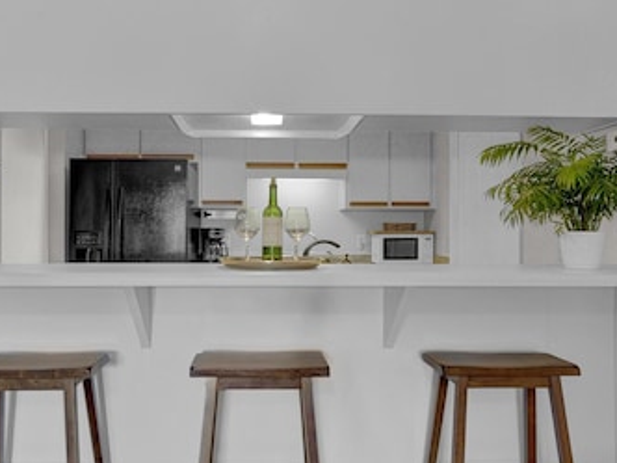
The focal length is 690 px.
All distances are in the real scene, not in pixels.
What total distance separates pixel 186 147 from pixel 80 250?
114cm

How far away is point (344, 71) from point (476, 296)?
95 centimetres

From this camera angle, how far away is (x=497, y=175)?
4.83 m

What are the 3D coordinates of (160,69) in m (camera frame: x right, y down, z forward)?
(-0.52, -0.57, 2.44)

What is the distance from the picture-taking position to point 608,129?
272cm

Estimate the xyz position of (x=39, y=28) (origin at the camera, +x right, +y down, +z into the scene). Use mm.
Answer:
(-948, -713, 2410)

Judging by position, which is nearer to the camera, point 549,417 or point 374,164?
point 549,417

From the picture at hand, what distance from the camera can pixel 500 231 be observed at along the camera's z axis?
4786 mm

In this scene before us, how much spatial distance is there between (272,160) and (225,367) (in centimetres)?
356

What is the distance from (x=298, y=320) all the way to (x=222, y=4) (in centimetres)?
116

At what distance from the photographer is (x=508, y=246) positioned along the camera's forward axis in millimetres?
4770

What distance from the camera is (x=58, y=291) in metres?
2.47

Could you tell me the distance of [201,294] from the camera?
8.14 feet

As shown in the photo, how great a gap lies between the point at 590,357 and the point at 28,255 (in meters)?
3.72

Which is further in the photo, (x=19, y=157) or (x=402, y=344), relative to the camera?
(x=19, y=157)

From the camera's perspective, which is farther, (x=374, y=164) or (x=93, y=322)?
(x=374, y=164)

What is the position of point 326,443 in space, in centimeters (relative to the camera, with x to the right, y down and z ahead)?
(6, 77, 252)

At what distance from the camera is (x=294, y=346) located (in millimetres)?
2518

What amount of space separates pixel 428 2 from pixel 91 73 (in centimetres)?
122

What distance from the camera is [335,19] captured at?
8.18 ft

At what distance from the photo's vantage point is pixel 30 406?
244 centimetres
